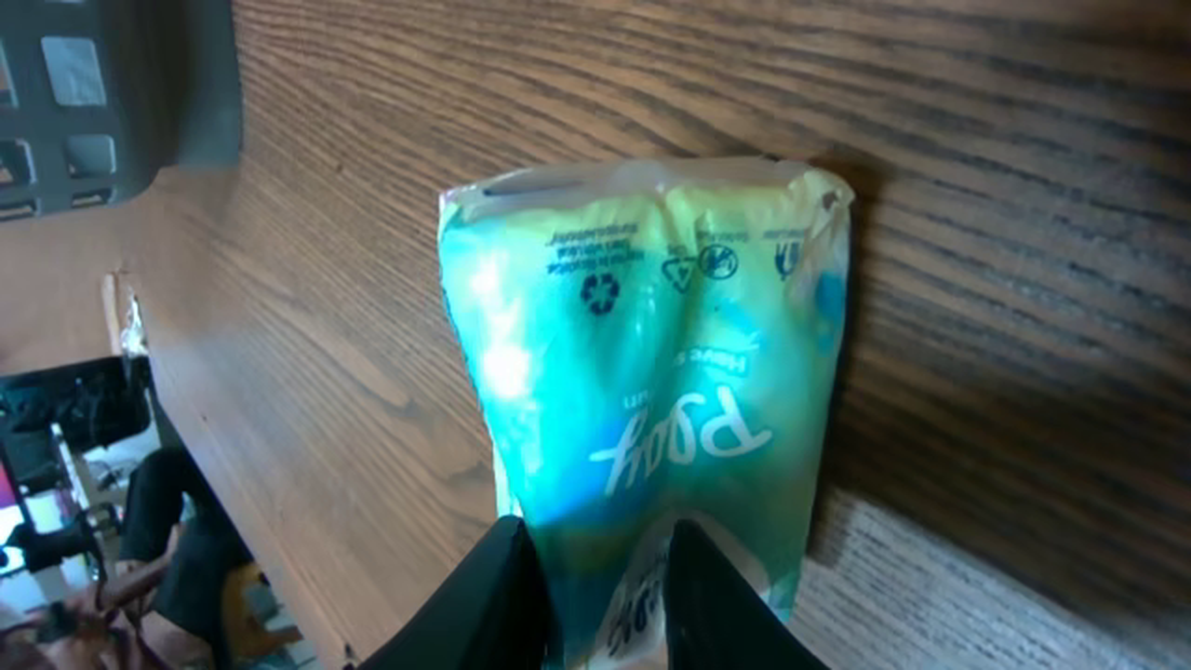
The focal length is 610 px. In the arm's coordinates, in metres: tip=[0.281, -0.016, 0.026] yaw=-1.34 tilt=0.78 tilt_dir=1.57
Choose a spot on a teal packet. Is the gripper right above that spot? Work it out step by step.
Teal packet: at (646, 272)
Going straight down, the gripper lands at: (591, 550)
Error right in the image ~ 0.012 m
Error up in the image ~ 0.046 m
Image right, in the arm's axes = (cos(yaw), sin(yaw)) = (cos(-1.34), sin(-1.34)) = (0.229, -0.973)
Image up, in the arm's axes = (-sin(yaw), cos(yaw)) = (0.973, 0.229)
Move = error right * image right + error up * image up = 0.012 * (0.229, -0.973) + 0.046 * (0.973, 0.229) = (0.048, -0.001) m
New position = tip + move = (0.281, -0.016) + (0.048, -0.001) = (0.329, -0.017) m
Length of the move = sqrt(0.048**2 + (-0.001)**2) = 0.048 m
Lined up (within 0.02 m)? 0.048 >= 0.02, so no
